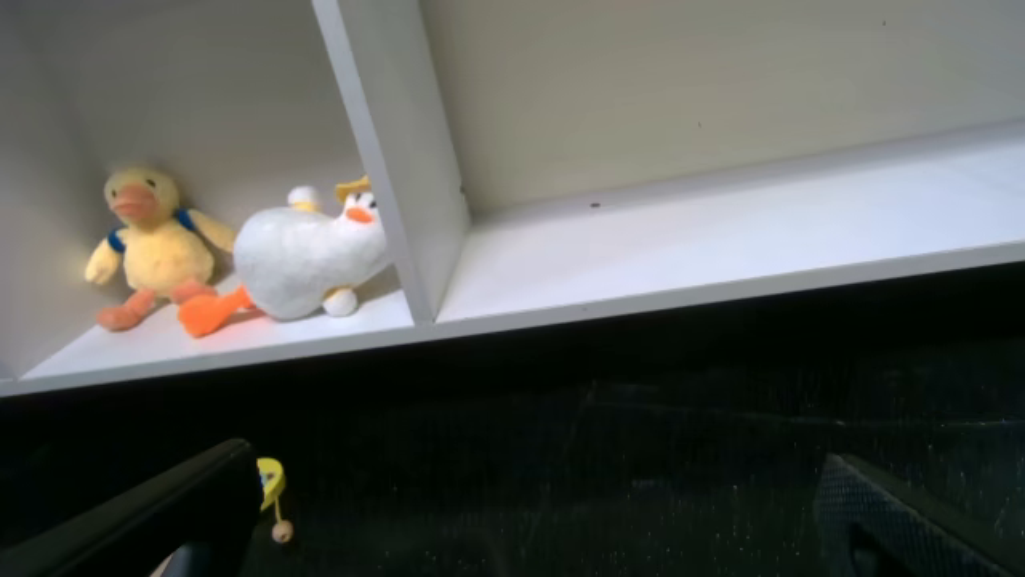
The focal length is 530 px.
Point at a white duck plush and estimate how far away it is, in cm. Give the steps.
Pixel: (311, 255)
Endpoints: (272, 209), (288, 320)
Size in pixels = √((288 - 272)² + (320 - 209)²) = 112 px
Physical size ≈ 7.6 cm
Depth = focal length × physical size / size in pixels = 530 × 7.6 / 112 = 36.0 cm
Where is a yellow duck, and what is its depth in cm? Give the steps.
Pixel: (157, 242)
Endpoints: (146, 313), (176, 185)
Size in pixels = √((176 - 146)² + (313 - 185)²) = 131 px
Physical size ≈ 11.1 cm
Depth = focal length × physical size / size in pixels = 530 × 11.1 / 131 = 44.9 cm
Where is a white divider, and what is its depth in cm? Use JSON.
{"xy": [372, 29], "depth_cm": 29.2}
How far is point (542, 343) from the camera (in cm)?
43.6
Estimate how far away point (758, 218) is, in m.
0.368
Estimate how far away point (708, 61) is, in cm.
43.4
